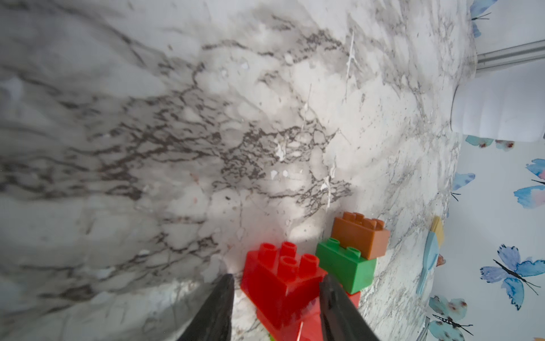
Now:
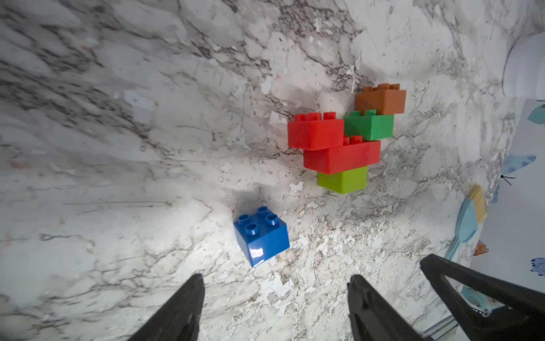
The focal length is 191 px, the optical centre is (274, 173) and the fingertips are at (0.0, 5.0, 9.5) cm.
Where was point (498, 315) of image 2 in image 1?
out of view
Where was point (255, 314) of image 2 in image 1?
out of view
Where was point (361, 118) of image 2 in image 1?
[343, 256]
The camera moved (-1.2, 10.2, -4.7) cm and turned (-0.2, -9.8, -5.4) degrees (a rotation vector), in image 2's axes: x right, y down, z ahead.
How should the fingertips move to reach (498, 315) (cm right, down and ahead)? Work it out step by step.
Match in image 1: out of view, so can't triangulate
Depth ≈ 12.1 cm
Right of the camera ≈ 14.3 cm
Down from the camera ≈ 8.4 cm
Offset = (right, down, depth) − fingertips = (14.3, 8.4, 12.1) − (0.0, 5.0, 9.5) = (14.3, 3.4, 2.6) cm
Between the fingers? no
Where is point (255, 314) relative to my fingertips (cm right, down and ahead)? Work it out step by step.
Match in image 1: out of view, so can't triangulate
Depth ≈ 18.1 cm
Right of the camera ≈ -1.8 cm
Down from the camera ≈ 12.4 cm
Offset = (right, down, depth) − fingertips = (-1.8, 12.4, 18.1) − (0.0, 5.0, 9.5) = (-1.8, 7.4, 8.6) cm
Between the fingers? no
